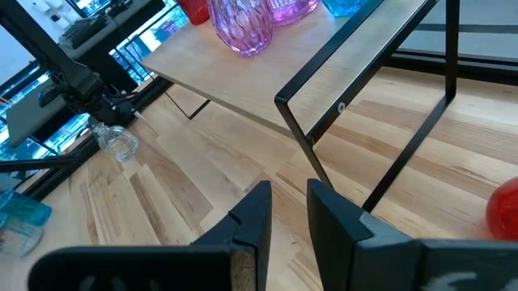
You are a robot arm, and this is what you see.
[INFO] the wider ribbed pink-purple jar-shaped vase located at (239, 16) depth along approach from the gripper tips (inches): 6.7
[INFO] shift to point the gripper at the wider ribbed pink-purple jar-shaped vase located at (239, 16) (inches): left 1.3, up 3.3
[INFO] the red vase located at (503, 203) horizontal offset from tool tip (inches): right 6.6
